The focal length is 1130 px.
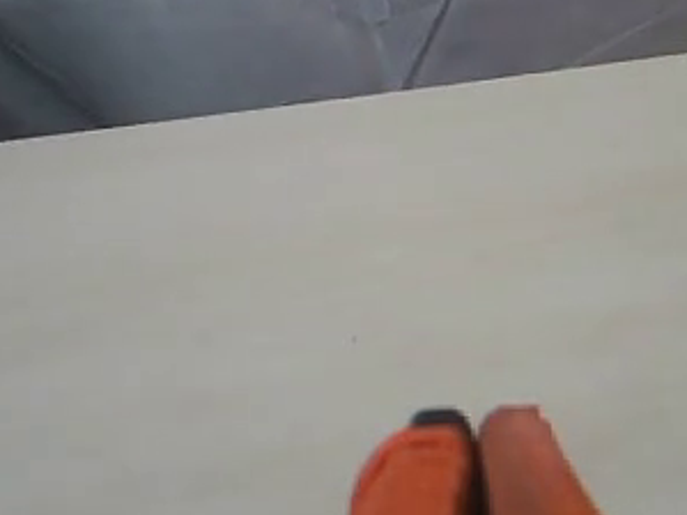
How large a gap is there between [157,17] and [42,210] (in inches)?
10.80

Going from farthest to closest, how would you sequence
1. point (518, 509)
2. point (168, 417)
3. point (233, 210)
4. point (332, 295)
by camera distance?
point (233, 210), point (332, 295), point (168, 417), point (518, 509)

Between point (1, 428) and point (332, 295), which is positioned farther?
point (332, 295)

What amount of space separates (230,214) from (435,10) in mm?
323

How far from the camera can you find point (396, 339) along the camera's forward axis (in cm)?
47.8

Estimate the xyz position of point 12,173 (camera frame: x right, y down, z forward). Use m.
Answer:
(-0.183, -0.048, 0.657)

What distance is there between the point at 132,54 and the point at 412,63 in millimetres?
210

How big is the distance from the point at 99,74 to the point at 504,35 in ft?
1.021

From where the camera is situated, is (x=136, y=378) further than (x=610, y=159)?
No

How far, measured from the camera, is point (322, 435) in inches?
16.95

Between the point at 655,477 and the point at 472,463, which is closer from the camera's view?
the point at 472,463

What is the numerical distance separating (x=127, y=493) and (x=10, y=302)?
0.156 m

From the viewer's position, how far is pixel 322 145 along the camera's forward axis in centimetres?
64.9

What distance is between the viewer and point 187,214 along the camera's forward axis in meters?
0.593

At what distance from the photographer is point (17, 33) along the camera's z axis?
2.915 ft

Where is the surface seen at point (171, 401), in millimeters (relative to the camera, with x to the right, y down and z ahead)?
(-67, 56, 460)

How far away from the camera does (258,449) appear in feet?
1.408

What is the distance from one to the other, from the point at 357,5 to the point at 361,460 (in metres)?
0.492

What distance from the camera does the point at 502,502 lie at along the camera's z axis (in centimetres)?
9.6

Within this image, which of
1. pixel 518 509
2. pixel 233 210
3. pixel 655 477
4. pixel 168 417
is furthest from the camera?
pixel 233 210

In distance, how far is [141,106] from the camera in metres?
0.896

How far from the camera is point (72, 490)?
0.423 m

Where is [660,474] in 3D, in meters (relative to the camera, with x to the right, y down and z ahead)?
(0.110, 0.075, 0.389)
